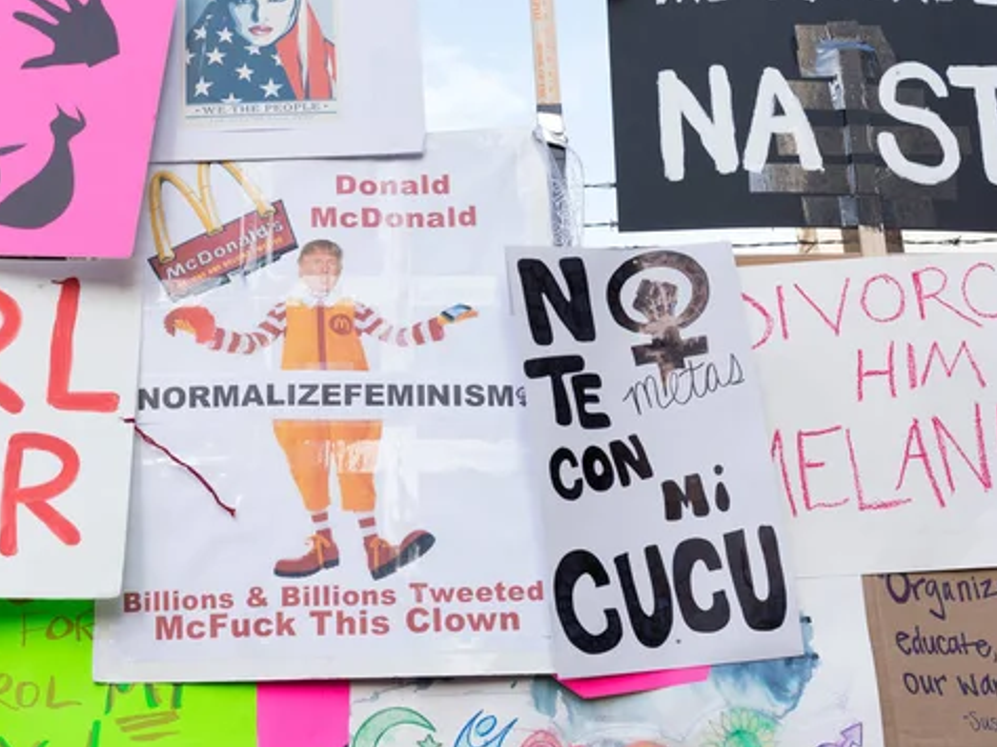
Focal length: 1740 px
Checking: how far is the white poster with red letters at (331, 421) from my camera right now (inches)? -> 56.2
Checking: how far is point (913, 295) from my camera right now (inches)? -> 57.5
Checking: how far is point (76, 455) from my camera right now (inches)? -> 55.0
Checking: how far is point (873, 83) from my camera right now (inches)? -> 59.8
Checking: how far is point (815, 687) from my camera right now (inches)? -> 55.3
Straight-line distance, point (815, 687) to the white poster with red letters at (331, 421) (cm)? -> 44.7
